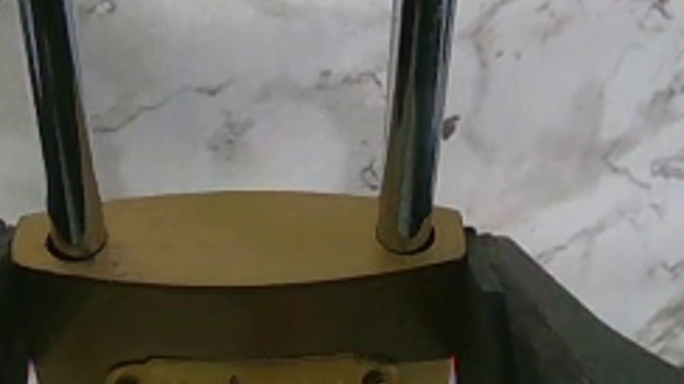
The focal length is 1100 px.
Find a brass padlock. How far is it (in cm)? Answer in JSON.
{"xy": [239, 337], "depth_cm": 13.8}
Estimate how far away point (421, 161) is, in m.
0.129
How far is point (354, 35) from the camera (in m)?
0.342
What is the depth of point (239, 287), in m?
0.134
